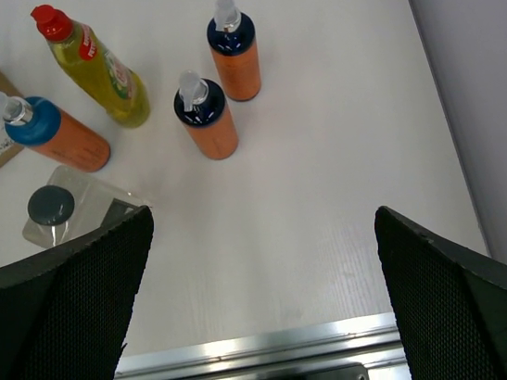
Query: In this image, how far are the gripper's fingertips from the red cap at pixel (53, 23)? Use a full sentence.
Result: The gap from the gripper tips to the red cap at pixel (53, 23) is around 31.4 cm.
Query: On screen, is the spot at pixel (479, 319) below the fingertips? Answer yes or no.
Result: Yes.
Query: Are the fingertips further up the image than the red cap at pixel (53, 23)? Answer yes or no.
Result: No.
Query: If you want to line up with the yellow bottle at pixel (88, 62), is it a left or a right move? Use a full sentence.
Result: The yellow bottle at pixel (88, 62) lies to the gripper's left.
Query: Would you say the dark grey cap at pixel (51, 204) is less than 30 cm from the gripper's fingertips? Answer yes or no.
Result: yes
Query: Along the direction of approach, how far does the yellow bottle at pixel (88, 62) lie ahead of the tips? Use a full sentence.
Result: The remaining forward travel before the fingers are even with the yellow bottle at pixel (88, 62) is 24.4 cm.
